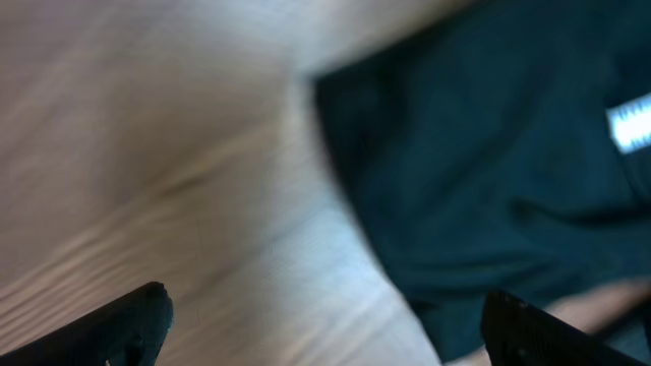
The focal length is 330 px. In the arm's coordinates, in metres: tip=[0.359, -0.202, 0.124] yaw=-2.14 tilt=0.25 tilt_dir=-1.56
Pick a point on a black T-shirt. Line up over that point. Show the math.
Black T-shirt: at (498, 191)
Going straight down, the gripper lands at: (283, 171)
Error right in the picture ≈ 0.163 m
Error up in the picture ≈ -0.023 m
Picture right, in the arm's axes = (cos(yaw), sin(yaw)) = (cos(-2.14), sin(-2.14)) = (-0.539, -0.842)
Picture up, in the arm's axes = (-sin(yaw), cos(yaw)) = (0.842, -0.539)
Move = error right × picture right + error up × picture up = 0.163 × (-0.539, -0.842) + (-0.023) × (0.842, -0.539) = (-0.107, -0.125) m
Target = tip + move = (0.359, -0.202) + (-0.107, -0.125) = (0.252, -0.327) m
Distance to move = √((-0.107)² + (-0.125)²) = 0.165 m
Lined up to begin with (within 0.02 m)? 0.165 ≥ 0.02, so no
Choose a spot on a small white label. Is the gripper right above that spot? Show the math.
Small white label: at (629, 116)
Going straight down, the gripper lands at: (283, 171)
Error right in the picture ≈ 0.264 m
Error up in the picture ≈ 0.034 m
Picture right, in the arm's axes = (cos(yaw), sin(yaw)) = (cos(-2.14), sin(-2.14)) = (-0.539, -0.842)
Picture up, in the arm's axes = (-sin(yaw), cos(yaw)) = (0.842, -0.539)
Move = error right × picture right + error up × picture up = 0.264 × (-0.539, -0.842) + 0.034 × (0.842, -0.539) = (-0.114, -0.241) m
Target = tip + move = (0.359, -0.202) + (-0.114, -0.241) = (0.245, -0.443) m
Distance to move = √((-0.114)² + (-0.241)²) = 0.267 m
Lined up (within 0.02 m)? 0.267 ≥ 0.02, so no
